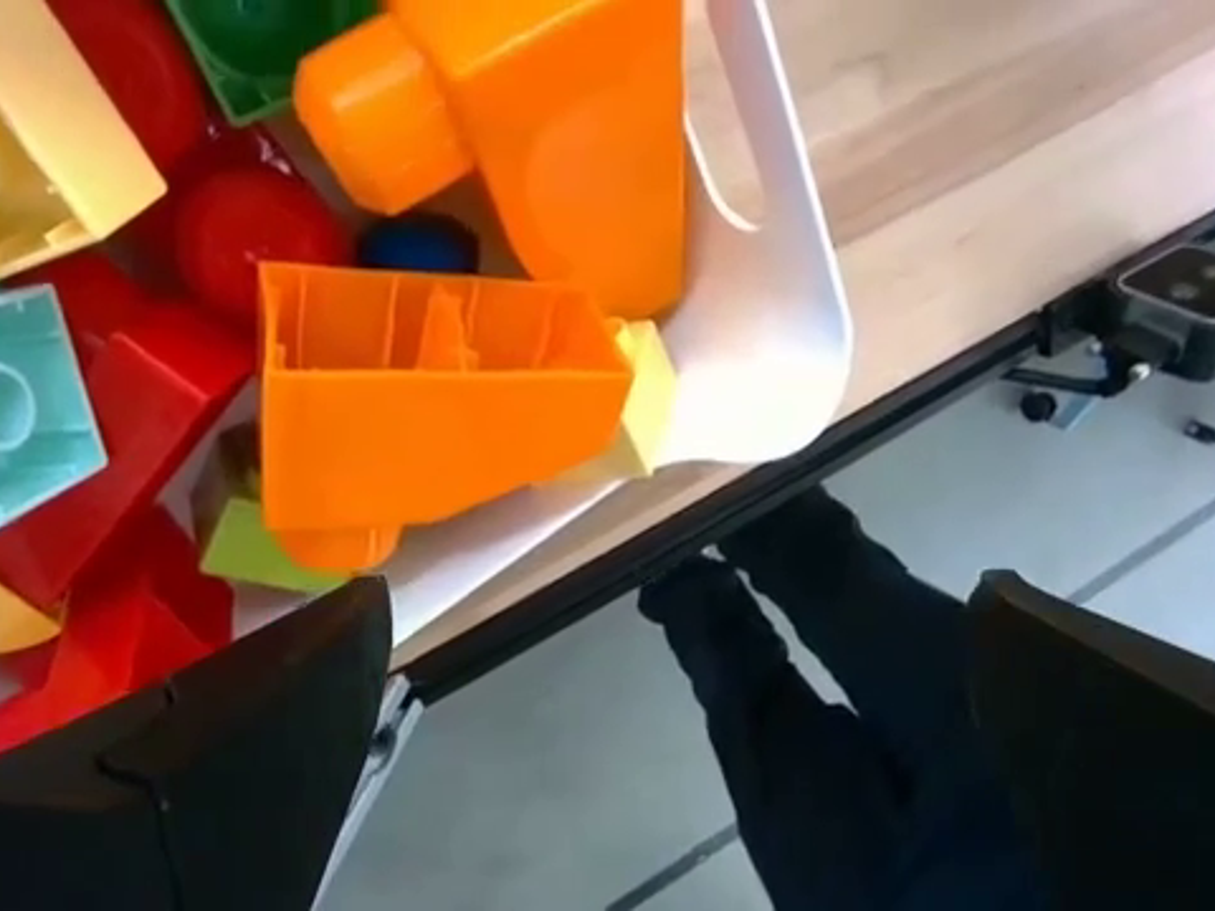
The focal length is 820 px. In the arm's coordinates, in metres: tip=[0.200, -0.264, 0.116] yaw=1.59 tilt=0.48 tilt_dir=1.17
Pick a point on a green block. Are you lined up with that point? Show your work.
Green block: pixel (249, 67)
Where the gripper would land: (532, 439)
Gap right in the picture ≈ -0.033 m
Gap up in the picture ≈ 0.060 m
Picture right, in the arm's axes = (cos(yaw), sin(yaw)) = (cos(1.59), sin(1.59)) = (-0.019, 1.000)
Picture up, in the arm's axes = (-sin(yaw), cos(yaw)) = (-1.000, -0.019)
Move = gap right × picture right + gap up × picture up = -0.033 × (-0.019, 1.000) + 0.060 × (-1.000, -0.019) = (-0.059, -0.034) m
Goal = tip + move = (0.200, -0.264) + (-0.059, -0.034) = (0.141, -0.298) m
Distance to move = √((-0.059)² + (-0.034)²) = 0.068 m
Lined up (within 0.02 m)? 0.068 ≥ 0.02, so no
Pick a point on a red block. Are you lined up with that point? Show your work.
Red block: pixel (170, 370)
Where the gripper would land: (532, 439)
Gap right in the picture ≈ -0.057 m
Gap up in the picture ≈ 0.015 m
Picture right, in the arm's axes = (cos(yaw), sin(yaw)) = (cos(1.59), sin(1.59)) = (-0.019, 1.000)
Picture up, in the arm's axes = (-sin(yaw), cos(yaw)) = (-1.000, -0.019)
Move = gap right × picture right + gap up × picture up = -0.057 × (-0.019, 1.000) + 0.015 × (-1.000, -0.019) = (-0.014, -0.057) m
Goal = tip + move = (0.200, -0.264) + (-0.014, -0.057) = (0.186, -0.321) m
Distance to move = √((-0.014)² + (-0.057)²) = 0.059 m
Lined up (within 0.02 m)? 0.059 ≥ 0.02, so no
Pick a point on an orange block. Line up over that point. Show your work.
Orange block: pixel (446, 378)
Where the gripper would land: (532, 439)
Gap right in the picture ≈ -0.015 m
Gap up in the picture ≈ 0.015 m
Picture right, in the arm's axes = (cos(yaw), sin(yaw)) = (cos(1.59), sin(1.59)) = (-0.019, 1.000)
Picture up, in the arm's axes = (-sin(yaw), cos(yaw)) = (-1.000, -0.019)
Move = gap right × picture right + gap up × picture up = -0.015 × (-0.019, 1.000) + 0.015 × (-1.000, -0.019) = (-0.015, -0.015) m
Goal = tip + move = (0.200, -0.264) + (-0.015, -0.015) = (0.185, -0.279) m
Distance to move = √((-0.015)² + (-0.015)²) = 0.021 m
Already lined up (within 0.02 m)? 0.021 ≥ 0.02, so no
